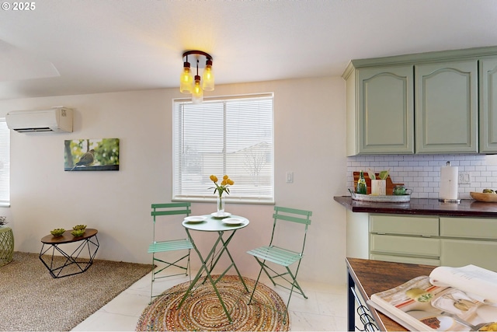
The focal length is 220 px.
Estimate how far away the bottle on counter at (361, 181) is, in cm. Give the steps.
Endpoints: (362, 170), (360, 194)
Physical size ~ 22.2 cm
Size in pixels = sqrt((362 - 360)**2 + (194 - 170)**2) = 24 px
Depth = focal length * physical size / size in pixels = 220 * 22.2 / 24 = 203.5 cm
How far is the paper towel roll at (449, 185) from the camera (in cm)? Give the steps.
Endpoints: (449, 165), (448, 200)
Physical size ~ 31.3 cm
Size in pixels = sqrt((449 - 448)**2 + (200 - 165)**2) = 35 px
Depth = focal length * physical size / size in pixels = 220 * 31.3 / 35 = 196.7 cm
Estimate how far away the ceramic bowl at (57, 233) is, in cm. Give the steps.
Endpoints: (50, 233), (65, 231)
Physical size ~ 17.5 cm
Size in pixels = sqrt((65 - 50)**2 + (233 - 231)**2) = 15 px
Depth = focal length * physical size / size in pixels = 220 * 17.5 / 15 = 256.7 cm
